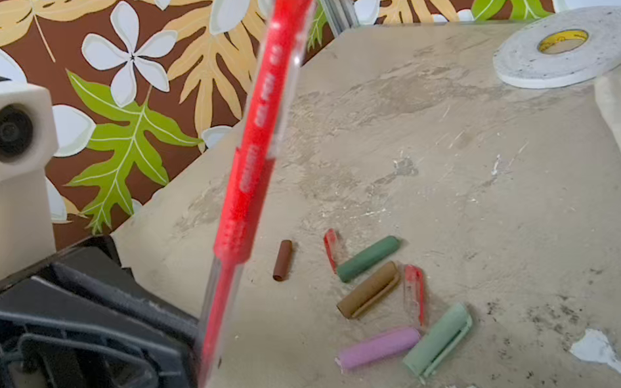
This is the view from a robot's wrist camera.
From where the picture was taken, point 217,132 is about 77 centimetres away.
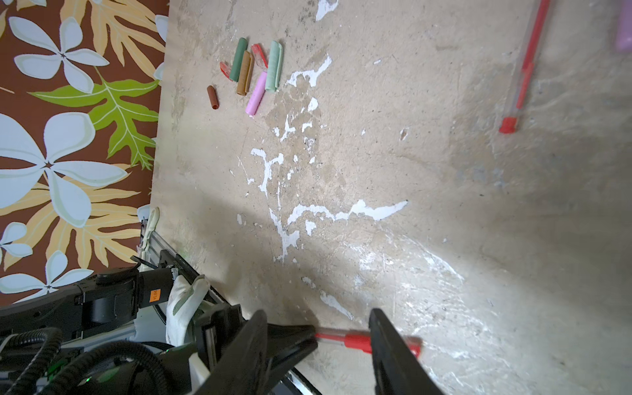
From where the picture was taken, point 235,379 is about 6 centimetres away.
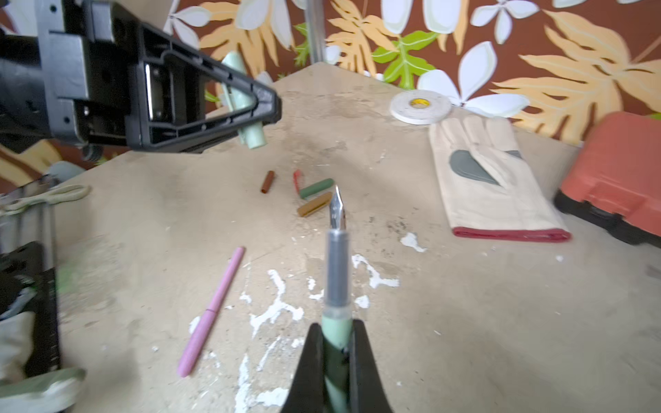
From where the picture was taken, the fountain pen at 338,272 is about 8 centimetres away.
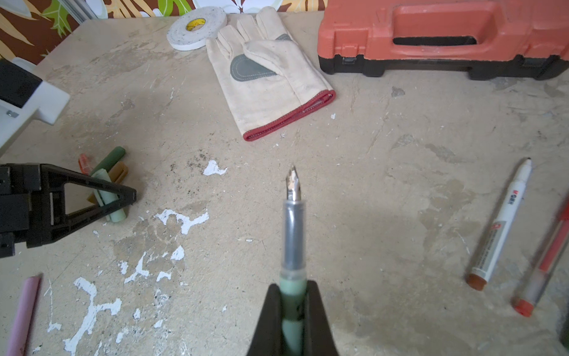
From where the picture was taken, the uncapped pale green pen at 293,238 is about 8 centimetres away.
